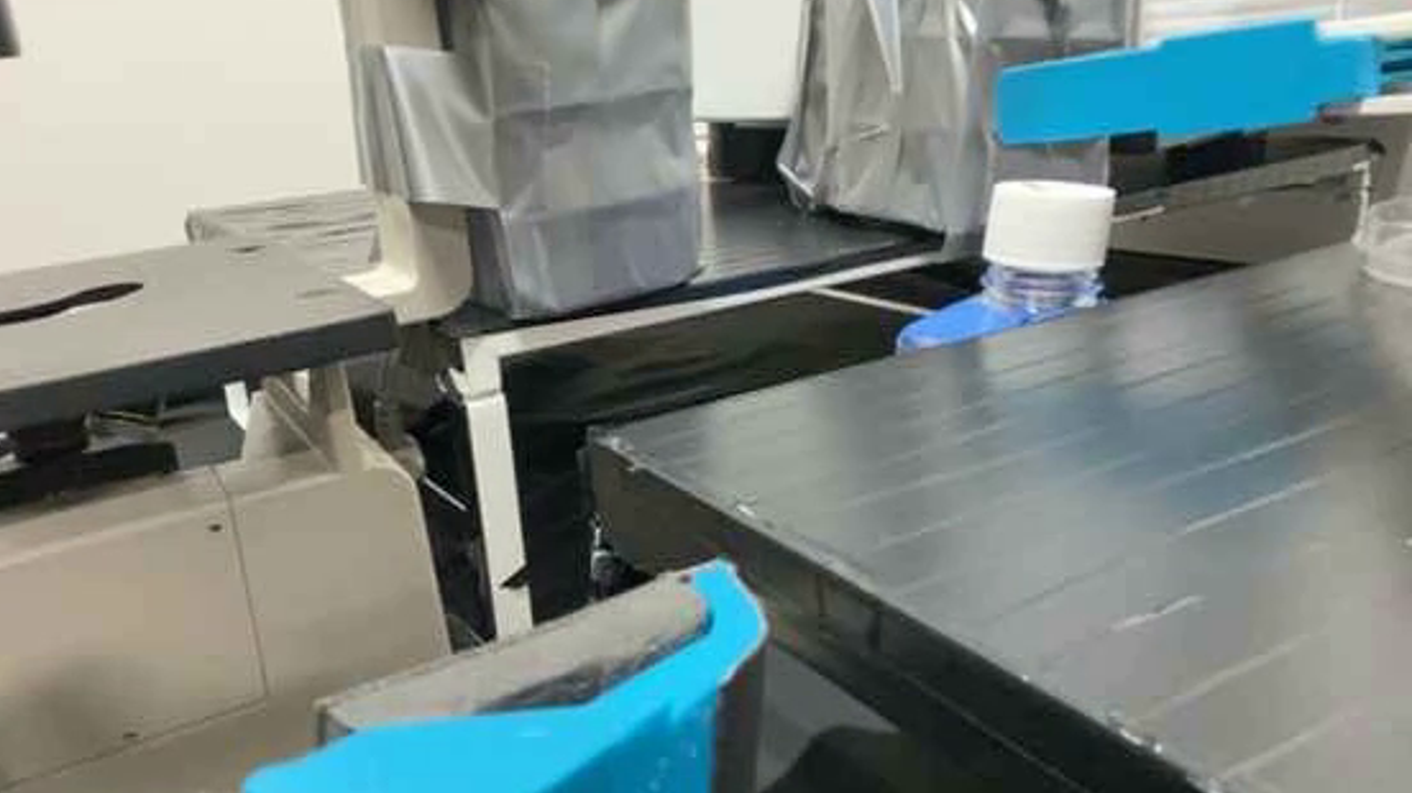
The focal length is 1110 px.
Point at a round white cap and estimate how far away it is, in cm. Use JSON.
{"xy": [1044, 226], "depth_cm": 38.3}
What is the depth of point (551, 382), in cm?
79.9
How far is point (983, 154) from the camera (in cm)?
45.9
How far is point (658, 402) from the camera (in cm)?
81.3
